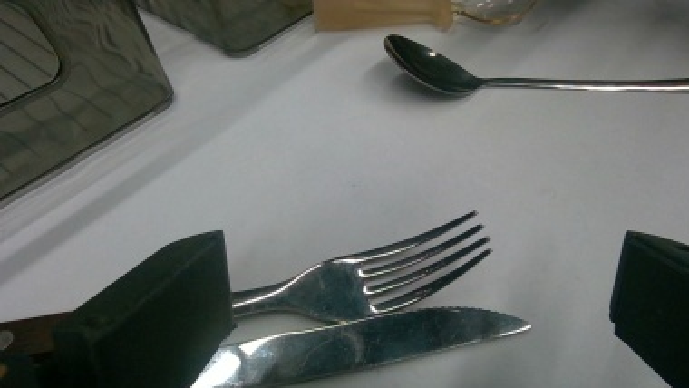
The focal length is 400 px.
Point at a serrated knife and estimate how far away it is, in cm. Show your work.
Position in the image: (287, 358)
Edges: (350, 324), (359, 368)
Span in the image = sqrt((359 - 350)^2 + (368 - 324)^2) = 45 px
Real span ≈ 1.4 cm
Depth = focal length * real span / span in the image = 400 * 1.4 / 45 = 12.4 cm
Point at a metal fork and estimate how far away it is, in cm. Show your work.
Position in the image: (329, 294)
Edges: (354, 255), (373, 314)
Span in the image = sqrt((373 - 354)^2 + (314 - 255)^2) = 62 px
Real span ≈ 2.2 cm
Depth = focal length * real span / span in the image = 400 * 2.2 / 62 = 14.2 cm
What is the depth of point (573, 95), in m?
0.203
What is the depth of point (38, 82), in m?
0.135
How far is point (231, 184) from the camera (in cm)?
15.8
